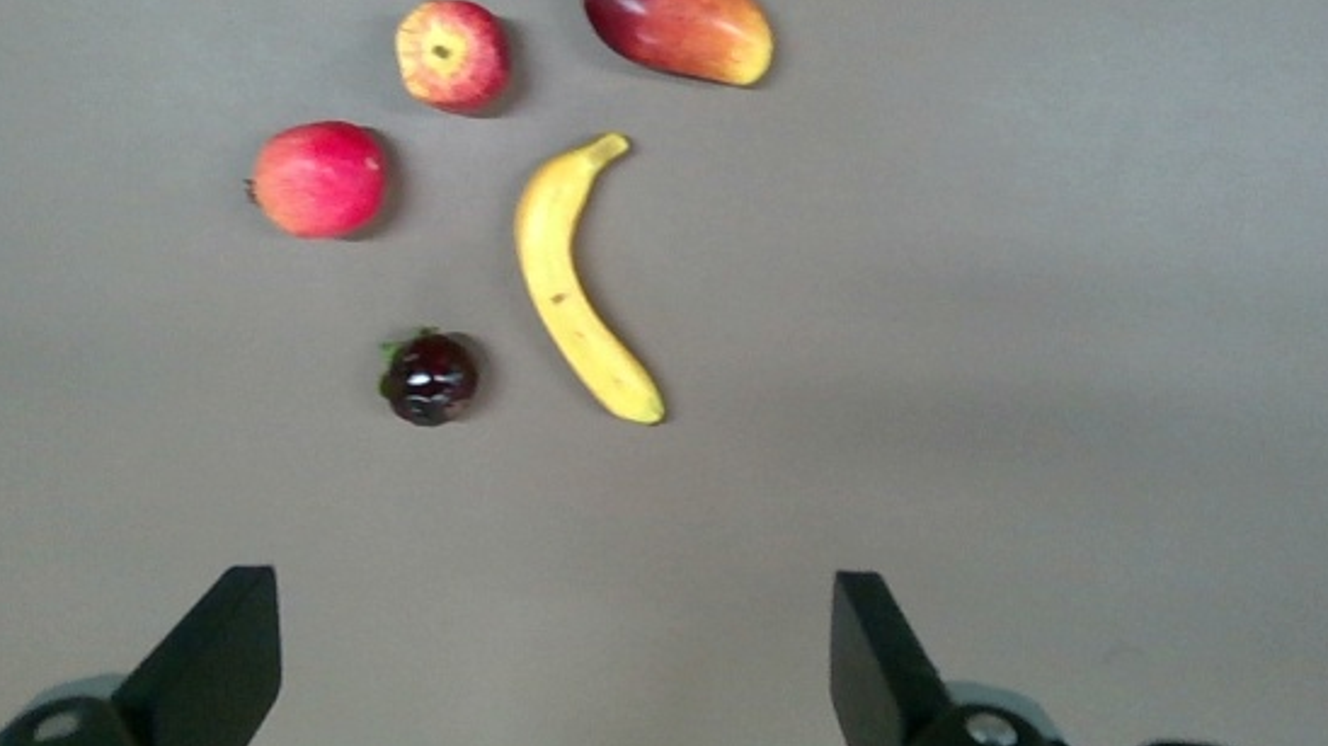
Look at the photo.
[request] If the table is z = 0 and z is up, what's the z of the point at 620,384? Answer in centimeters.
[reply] Measured up from the table, the point at 620,384 is at 3 cm.
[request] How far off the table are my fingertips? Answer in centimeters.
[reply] To bring its tips level with the table, the hand must descend 47 cm.
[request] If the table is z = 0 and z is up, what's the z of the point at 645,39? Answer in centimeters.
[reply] Relative to the table, the height of the point at 645,39 is 5 cm.
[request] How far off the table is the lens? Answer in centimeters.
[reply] The lens's height over the table is 62 cm.
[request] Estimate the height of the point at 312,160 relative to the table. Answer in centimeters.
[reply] Measured up from the table, the point at 312,160 is at 6 cm.
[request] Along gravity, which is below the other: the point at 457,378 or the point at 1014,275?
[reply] The one that's lower is the point at 1014,275.
